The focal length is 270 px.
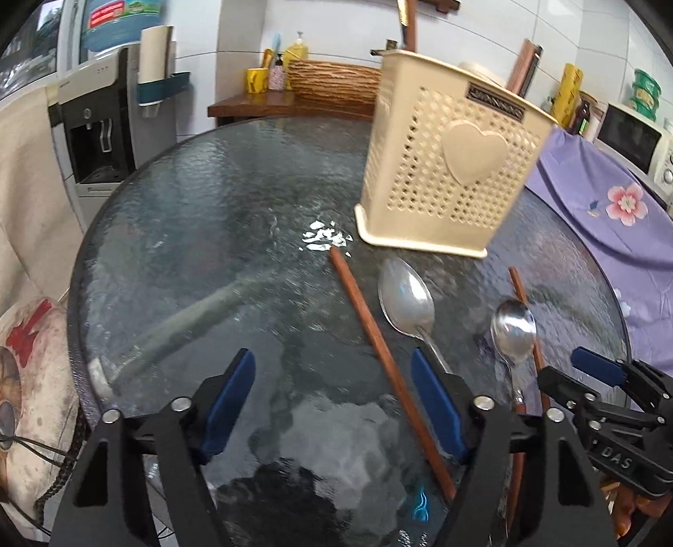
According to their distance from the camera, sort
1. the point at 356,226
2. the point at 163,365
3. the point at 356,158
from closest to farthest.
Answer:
1. the point at 163,365
2. the point at 356,226
3. the point at 356,158

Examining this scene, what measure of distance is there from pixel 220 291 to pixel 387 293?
0.112 m

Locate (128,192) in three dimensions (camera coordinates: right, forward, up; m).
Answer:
(-0.262, 0.250, 0.104)

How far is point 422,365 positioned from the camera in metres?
0.098

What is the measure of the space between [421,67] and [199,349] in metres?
0.216

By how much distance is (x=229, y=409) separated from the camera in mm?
79

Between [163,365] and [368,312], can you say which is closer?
[163,365]

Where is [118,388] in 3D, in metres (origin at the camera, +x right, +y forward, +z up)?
(-0.127, 0.107, -0.066)

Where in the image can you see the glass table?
(195, 231)

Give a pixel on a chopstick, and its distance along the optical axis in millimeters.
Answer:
(378, 339), 153 millimeters

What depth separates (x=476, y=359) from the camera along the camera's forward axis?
0.159 m

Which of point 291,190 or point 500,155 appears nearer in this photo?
point 500,155

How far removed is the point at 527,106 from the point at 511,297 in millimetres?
167

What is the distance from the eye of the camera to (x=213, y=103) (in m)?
0.678

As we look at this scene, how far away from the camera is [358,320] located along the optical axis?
17.1 cm

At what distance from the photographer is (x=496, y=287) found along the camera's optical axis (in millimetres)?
217

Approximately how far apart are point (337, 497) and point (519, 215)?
0.441m

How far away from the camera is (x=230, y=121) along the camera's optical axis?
73.0cm

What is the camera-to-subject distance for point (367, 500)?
0.093 meters
